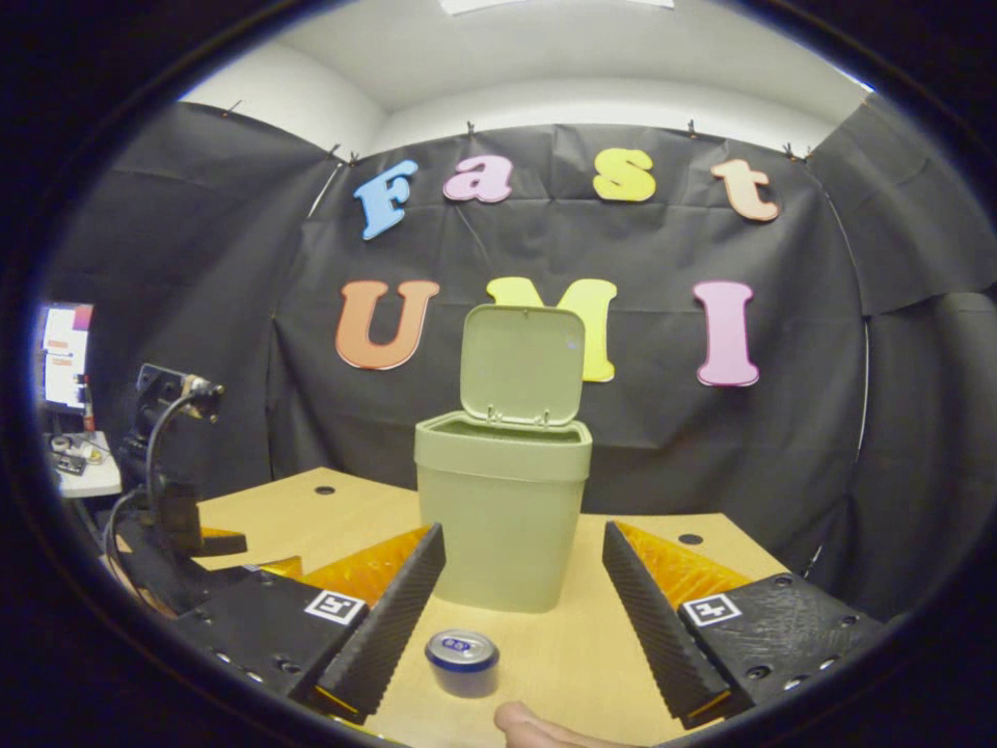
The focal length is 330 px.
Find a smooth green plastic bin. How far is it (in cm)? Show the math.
Pixel: (506, 448)
Edge pixels: (414, 454), (589, 462)
Span in the image = sqrt((589 - 414)**2 + (462 - 454)**2) = 175 px
True span ~ 18.6 cm
Distance = focal length * true span / span in the image = 330 * 18.6 / 175 = 35.1 cm
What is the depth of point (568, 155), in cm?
84.5
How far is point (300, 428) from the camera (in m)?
0.900
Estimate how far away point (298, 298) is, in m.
0.885
